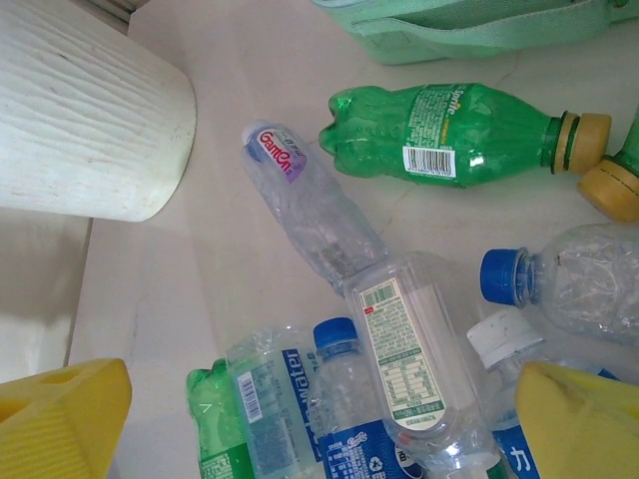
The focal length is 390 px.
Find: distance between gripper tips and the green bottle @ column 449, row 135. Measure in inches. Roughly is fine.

6 in

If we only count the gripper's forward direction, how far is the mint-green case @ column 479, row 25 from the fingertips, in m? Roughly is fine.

0.17 m

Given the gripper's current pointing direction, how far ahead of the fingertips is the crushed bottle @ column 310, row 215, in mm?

184 mm

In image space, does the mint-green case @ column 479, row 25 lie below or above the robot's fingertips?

Above

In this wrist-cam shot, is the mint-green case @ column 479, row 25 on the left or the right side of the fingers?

Right

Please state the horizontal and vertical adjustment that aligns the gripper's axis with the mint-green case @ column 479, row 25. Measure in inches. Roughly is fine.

Right 3 in, then up 3 in

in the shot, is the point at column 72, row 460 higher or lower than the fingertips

Lower

